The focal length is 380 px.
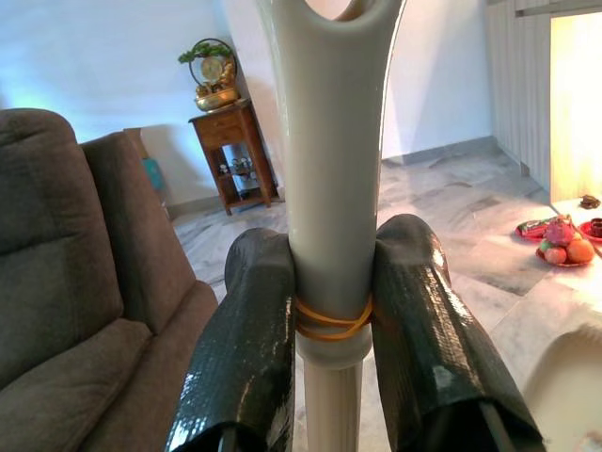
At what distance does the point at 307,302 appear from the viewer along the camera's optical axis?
3.44 inches

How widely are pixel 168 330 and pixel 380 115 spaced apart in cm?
84.1

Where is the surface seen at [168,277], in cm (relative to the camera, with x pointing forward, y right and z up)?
(86.4, -30.8, -11.9)

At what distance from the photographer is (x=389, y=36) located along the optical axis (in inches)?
2.73

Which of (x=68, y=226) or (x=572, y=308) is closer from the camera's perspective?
(x=68, y=226)

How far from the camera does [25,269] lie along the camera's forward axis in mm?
745

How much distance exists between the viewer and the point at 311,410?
0.406 feet

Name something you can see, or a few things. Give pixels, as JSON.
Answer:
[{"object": "plant", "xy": [213, 76]}]

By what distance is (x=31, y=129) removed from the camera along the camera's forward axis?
2.423ft

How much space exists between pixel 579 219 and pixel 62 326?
1.736 meters

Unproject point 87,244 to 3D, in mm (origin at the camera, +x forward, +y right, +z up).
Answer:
(753, -431, -39)

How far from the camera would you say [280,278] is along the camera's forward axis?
0.254 ft

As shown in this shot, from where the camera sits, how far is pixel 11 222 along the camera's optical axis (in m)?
0.739

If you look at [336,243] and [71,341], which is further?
[71,341]

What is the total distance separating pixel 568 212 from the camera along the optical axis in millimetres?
1569

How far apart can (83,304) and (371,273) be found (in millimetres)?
821

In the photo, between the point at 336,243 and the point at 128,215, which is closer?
the point at 336,243
